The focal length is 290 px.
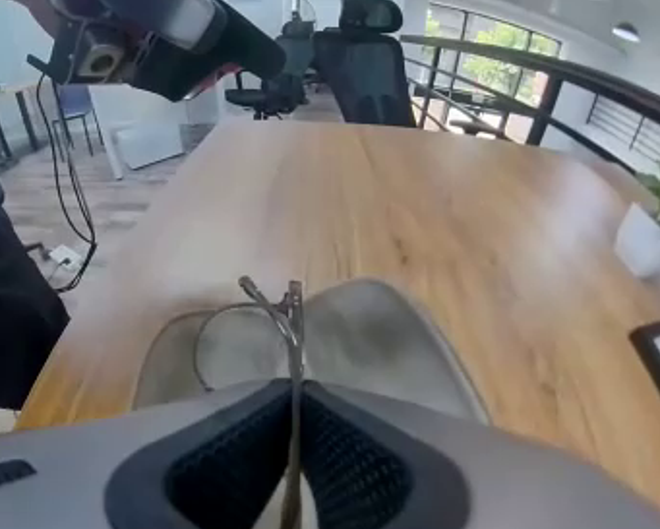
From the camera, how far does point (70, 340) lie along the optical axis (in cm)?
16.4

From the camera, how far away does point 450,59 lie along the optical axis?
14.015 feet

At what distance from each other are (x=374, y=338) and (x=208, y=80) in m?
0.225

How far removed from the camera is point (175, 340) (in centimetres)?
17.8

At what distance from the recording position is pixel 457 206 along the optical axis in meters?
0.336

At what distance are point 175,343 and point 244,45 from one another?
202 millimetres

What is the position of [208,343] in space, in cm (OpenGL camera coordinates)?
(-7.9, -5.3, -17.9)

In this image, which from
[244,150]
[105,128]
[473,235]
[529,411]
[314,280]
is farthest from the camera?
[105,128]

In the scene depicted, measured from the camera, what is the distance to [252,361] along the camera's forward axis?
0.174 meters

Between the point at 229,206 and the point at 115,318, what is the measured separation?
16.4 cm

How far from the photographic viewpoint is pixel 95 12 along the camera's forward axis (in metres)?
0.116

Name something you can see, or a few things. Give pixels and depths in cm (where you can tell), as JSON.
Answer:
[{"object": "glasses", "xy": [295, 421]}, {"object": "case", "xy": [399, 328], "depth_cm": 20.4}]

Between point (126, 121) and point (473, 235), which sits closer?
point (473, 235)

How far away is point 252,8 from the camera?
259.8cm

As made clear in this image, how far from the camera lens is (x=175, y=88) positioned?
0.603ft

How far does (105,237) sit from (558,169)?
2.040 m

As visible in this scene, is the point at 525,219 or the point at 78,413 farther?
the point at 525,219

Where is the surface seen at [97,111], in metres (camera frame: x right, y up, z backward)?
(-1.820, 1.201, -1.708)
